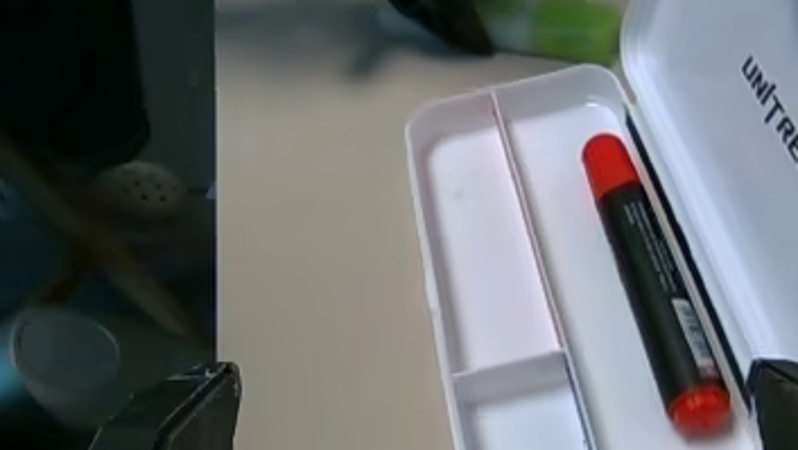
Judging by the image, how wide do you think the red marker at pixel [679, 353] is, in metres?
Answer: 0.018 metres or so.
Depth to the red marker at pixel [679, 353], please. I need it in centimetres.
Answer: It's 25.5 centimetres away.
